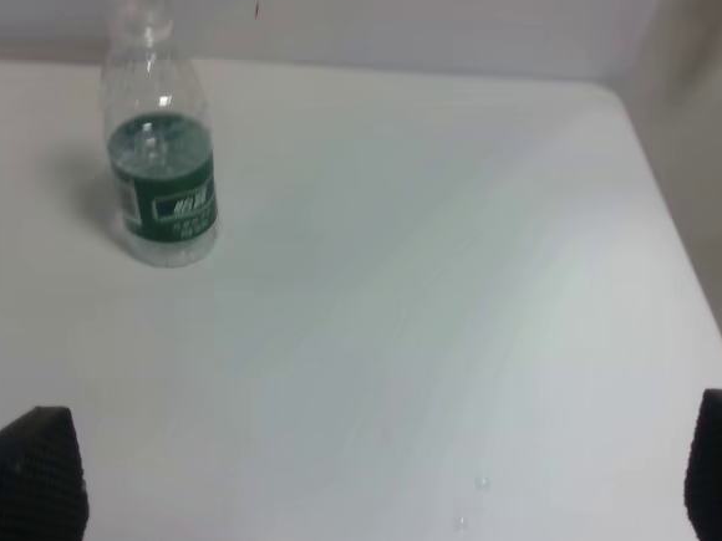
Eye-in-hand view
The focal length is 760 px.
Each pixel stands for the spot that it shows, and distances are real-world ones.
Prompt: Judging from the image, how far is the spot at pixel [11, 321] from the spot at pixel [316, 76]? Answer in a sentence.
Response: The distance from the spot at pixel [11, 321] to the spot at pixel [316, 76] is 33.7 cm.

Prompt: Find the distance between the spot at pixel [462, 448] and the camera. Answer in a sentence.
Response: The distance from the camera to the spot at pixel [462, 448] is 41.3 cm.

Prompt: how far between the spot at pixel [632, 452] and the spot at pixel [462, 448]
Answer in a sentence.
Response: The real-world distance between the spot at pixel [632, 452] and the spot at pixel [462, 448] is approximately 9.6 cm.

Prompt: Which one's further back, the spot at pixel [320, 506] or the spot at pixel [647, 190]? Answer in a sentence.
Response: Measured from the camera, the farther of the spot at pixel [320, 506] and the spot at pixel [647, 190] is the spot at pixel [647, 190].

Prompt: Please report the distance between the lens and the spot at pixel [316, 76]. Answer in a sentence.
Response: From the viewpoint of this photo, the spot at pixel [316, 76] is 66.4 cm away.

Prompt: camera to the spot at pixel [1, 82] distance pls
Answer in a sentence.
Response: In this image, the depth of the spot at pixel [1, 82] is roughly 61.8 cm.

Prompt: What's the distance to the spot at pixel [11, 321] from the camera position? Answer in a sentence.
Response: Relative to the camera, the spot at pixel [11, 321] sits at a depth of 44.6 cm.

